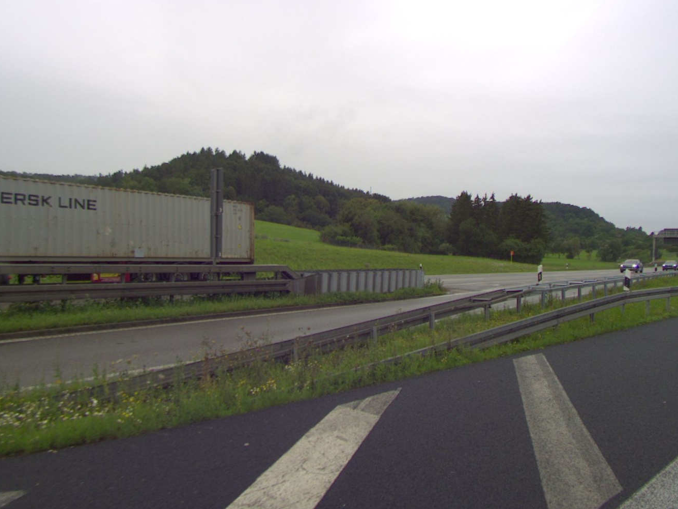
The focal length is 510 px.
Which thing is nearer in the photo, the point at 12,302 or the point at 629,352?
the point at 629,352

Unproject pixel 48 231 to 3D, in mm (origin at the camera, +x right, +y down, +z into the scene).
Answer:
(-9534, -716, 16211)

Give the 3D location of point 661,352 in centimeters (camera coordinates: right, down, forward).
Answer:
(535, 157, 891)

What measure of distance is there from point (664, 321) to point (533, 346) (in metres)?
6.20

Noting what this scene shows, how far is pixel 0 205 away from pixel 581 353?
634 inches

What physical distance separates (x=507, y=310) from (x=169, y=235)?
41.3 feet

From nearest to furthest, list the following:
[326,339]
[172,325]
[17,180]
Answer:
[326,339] → [172,325] → [17,180]

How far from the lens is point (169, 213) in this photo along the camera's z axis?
1961 centimetres

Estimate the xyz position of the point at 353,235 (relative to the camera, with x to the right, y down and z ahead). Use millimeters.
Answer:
(1855, -2369, 68687)

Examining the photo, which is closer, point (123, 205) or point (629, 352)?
point (629, 352)

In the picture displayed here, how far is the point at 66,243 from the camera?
16.7 meters

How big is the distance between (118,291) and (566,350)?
9191 mm

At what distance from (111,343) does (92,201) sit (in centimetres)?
1055

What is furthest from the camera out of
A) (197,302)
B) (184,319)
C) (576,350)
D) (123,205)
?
(123,205)

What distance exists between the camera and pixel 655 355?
28.0ft

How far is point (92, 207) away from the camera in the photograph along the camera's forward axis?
56.8 feet

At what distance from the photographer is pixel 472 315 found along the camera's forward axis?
12.0 meters

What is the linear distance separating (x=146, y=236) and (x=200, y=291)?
7107mm

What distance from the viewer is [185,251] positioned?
20117mm

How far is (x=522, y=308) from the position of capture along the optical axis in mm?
13431

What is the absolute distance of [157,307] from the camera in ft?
39.0

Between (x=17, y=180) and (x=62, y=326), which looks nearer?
(x=62, y=326)

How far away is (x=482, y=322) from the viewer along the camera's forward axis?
10838 millimetres
